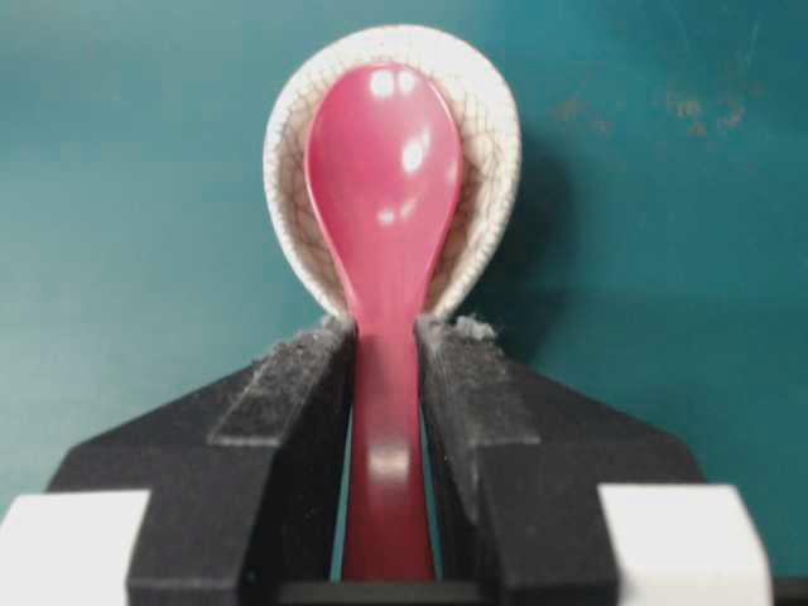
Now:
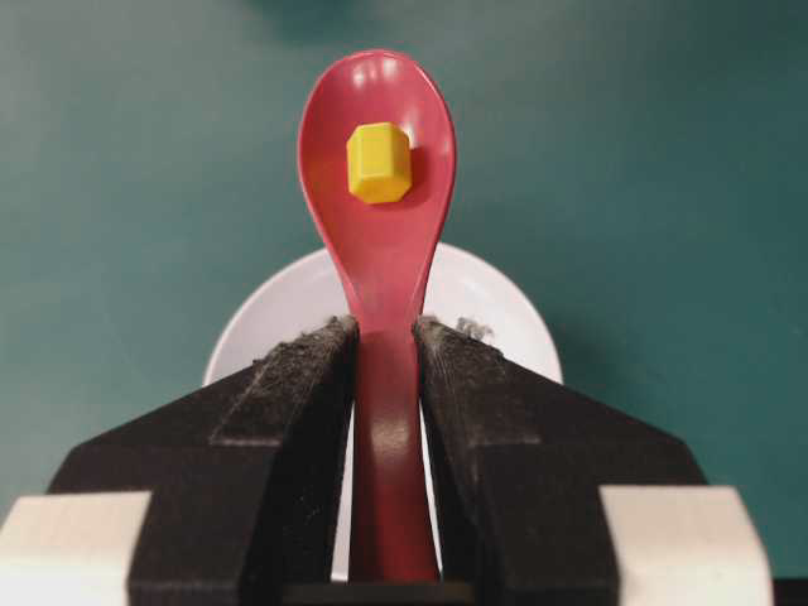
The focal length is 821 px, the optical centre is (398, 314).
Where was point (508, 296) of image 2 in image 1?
out of view
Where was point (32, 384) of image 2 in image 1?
out of view
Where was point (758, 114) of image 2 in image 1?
out of view
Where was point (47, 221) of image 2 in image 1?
out of view
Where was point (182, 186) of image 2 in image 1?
out of view
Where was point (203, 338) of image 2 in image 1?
out of view
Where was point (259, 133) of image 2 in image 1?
out of view
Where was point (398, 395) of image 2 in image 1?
moved
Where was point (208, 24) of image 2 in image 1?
out of view
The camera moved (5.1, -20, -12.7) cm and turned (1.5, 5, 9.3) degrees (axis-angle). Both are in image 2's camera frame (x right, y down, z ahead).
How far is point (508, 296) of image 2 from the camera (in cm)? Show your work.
Same point in image 1: out of view, so can't triangulate
Depth ≈ 37.1 cm
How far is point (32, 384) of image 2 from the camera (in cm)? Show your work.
Same point in image 1: out of view, so can't triangulate
Depth ≈ 45.6 cm
